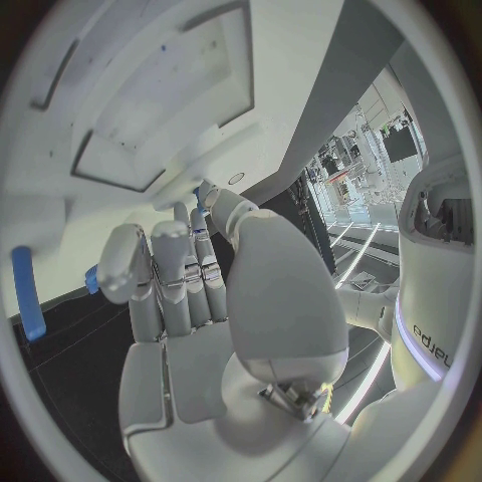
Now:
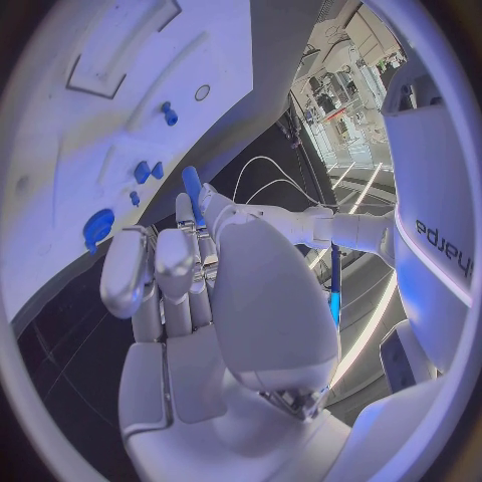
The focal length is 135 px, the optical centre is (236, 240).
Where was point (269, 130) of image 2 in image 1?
[280, 195]
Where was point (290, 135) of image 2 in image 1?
[299, 201]
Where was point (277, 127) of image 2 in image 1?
[287, 193]
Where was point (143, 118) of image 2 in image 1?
[172, 198]
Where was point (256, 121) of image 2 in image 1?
[271, 190]
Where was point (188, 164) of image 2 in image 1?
hidden
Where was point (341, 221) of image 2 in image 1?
[342, 297]
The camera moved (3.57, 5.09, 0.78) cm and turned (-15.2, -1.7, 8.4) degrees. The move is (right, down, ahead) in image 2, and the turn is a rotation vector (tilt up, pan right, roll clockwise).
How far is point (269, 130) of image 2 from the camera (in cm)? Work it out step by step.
Match in image 1: (280, 195)
Lens distortion: too large to triangulate
Depth ≈ 57.9 cm
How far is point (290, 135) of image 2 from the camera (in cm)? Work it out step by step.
Match in image 1: (299, 201)
Lens distortion: too large to triangulate
Depth ≈ 57.4 cm
